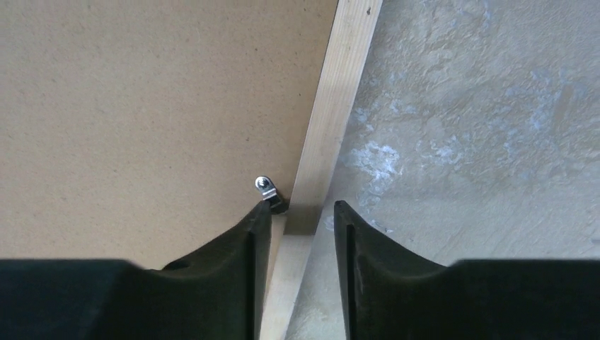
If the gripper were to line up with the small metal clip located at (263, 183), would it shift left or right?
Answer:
left
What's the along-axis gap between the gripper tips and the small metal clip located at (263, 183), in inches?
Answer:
0.5 in
